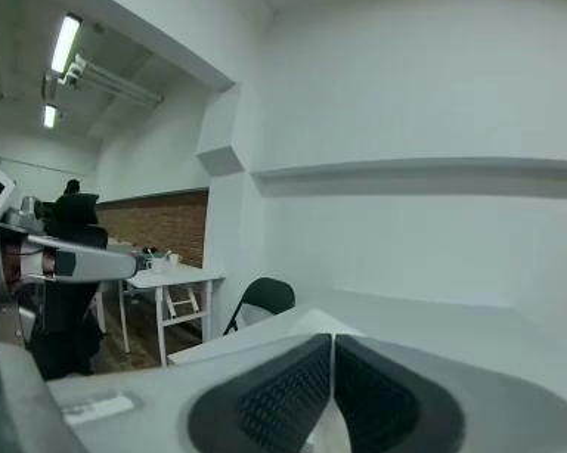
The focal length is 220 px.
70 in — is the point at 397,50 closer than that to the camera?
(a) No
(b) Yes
b
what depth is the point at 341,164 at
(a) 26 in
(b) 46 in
b
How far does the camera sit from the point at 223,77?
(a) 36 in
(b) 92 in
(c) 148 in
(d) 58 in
d
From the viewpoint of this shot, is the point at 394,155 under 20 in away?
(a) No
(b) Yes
a
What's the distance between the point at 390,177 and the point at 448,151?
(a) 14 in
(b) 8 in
a
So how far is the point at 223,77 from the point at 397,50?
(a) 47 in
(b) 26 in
a
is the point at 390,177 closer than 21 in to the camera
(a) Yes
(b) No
b
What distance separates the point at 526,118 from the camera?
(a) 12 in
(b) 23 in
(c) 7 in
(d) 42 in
b
